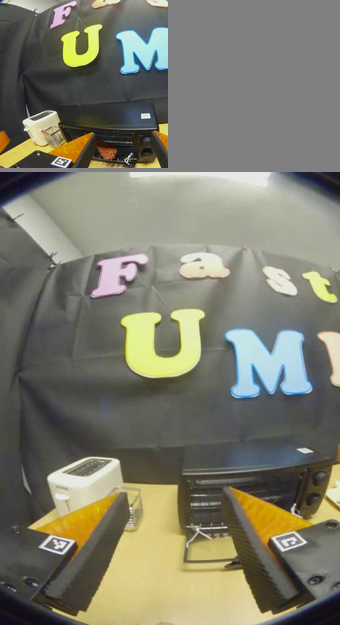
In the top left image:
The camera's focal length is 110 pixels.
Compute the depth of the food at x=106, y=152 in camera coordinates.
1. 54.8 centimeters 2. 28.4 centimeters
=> 2
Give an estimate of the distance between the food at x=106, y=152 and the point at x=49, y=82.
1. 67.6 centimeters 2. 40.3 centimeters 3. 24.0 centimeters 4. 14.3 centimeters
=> 1
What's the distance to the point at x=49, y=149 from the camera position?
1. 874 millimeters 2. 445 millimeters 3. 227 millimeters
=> 2
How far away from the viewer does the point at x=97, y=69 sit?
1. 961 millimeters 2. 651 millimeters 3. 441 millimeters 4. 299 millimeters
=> 2
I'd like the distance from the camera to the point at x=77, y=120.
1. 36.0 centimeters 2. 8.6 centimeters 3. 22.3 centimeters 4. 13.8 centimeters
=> 1
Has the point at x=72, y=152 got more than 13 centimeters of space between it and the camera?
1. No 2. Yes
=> 1
